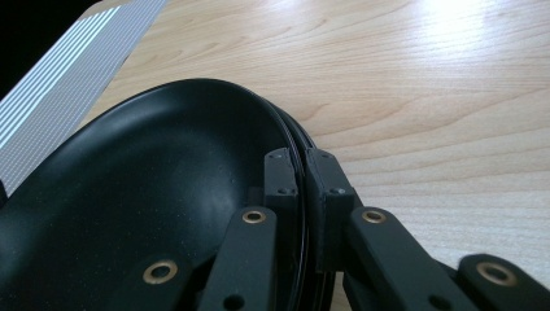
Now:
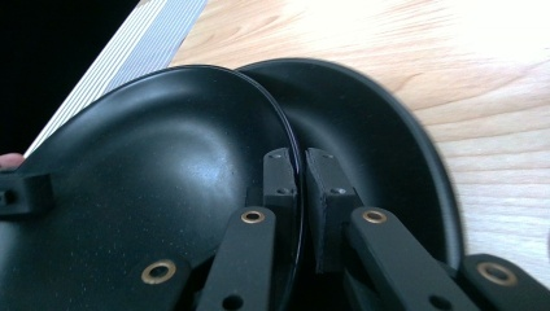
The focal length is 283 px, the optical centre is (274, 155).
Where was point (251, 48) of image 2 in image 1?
[190, 72]
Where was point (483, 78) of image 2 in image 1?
[372, 110]
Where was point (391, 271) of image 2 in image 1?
on the gripper
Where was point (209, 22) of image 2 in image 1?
[153, 43]
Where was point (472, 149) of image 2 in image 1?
[361, 168]
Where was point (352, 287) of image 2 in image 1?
on the gripper
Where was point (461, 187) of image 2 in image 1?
hidden
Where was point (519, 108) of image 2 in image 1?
[394, 135]
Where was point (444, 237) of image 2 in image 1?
hidden
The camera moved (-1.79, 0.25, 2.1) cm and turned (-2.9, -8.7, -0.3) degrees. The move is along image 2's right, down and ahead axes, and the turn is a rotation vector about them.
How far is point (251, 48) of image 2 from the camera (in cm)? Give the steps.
Same point in image 1: (190, 72)
Lens distortion: small
Corrected for the turn = (190, 72) rotated by (2.9, 8.7, 0.3) degrees = (235, 59)
Disparity in x = 235 − 251 = -16 px
Pixels from centre = 235 − 274 = -39 px
Depth = (focal length × move right − pixels from centre × move ahead) ÷ disparity = (283 × (-1.79) − (-39) × 2.1) ÷ (-16) = (-506.57 − (-81.9)) ÷ (-16) = -424.67 ÷ (-16) = 26.5 cm
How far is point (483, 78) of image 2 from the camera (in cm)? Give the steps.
Same point in image 1: (372, 110)
Lens distortion: small
Corrected for the turn = (372, 110) rotated by (2.9, 8.7, 0.3) degrees = (425, 92)
Disparity in x = 425 − 483 = -58 px
Pixels from centre = 425 − 274 = 151 px
Depth = (focal length × move right − pixels from centre × move ahead) ÷ disparity = (283 × (-1.79) − 151 × 2.1) ÷ (-58) = (-506.57 − 317.1) ÷ (-58) = -823.67 ÷ (-58) = 14.2 cm
